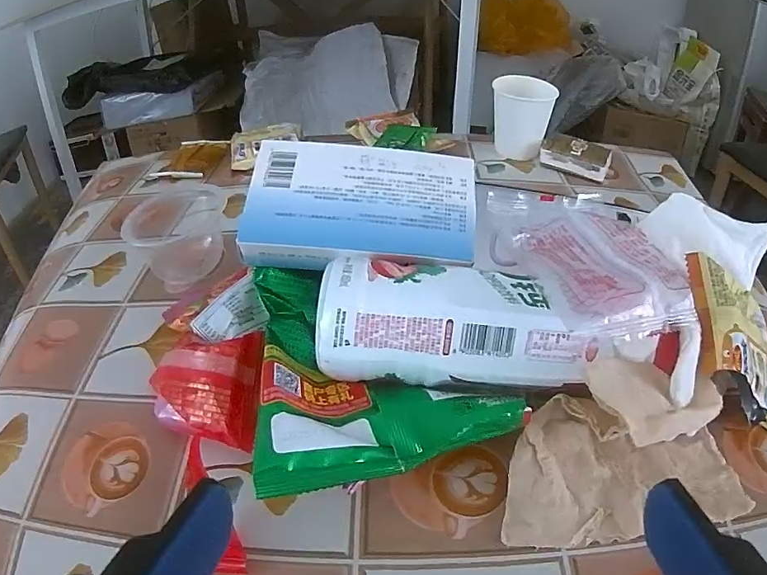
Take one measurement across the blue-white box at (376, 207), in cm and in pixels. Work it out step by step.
Actual size ≈ 13.1 cm
Opposite edges: (245, 202), (476, 212)
Size in pixels = sqrt((476 - 245)^2 + (212 - 202)^2) = 231 px
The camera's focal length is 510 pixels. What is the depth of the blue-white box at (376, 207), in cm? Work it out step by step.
Distance = focal length * actual size / size in pixels = 510 * 13.1 / 231 = 28.9 cm
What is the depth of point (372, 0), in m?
1.557
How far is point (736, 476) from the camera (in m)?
0.257
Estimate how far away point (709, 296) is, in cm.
26.4
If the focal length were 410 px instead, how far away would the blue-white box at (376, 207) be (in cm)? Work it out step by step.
Distance = focal length * actual size / size in pixels = 410 * 13.1 / 231 = 23.3 cm
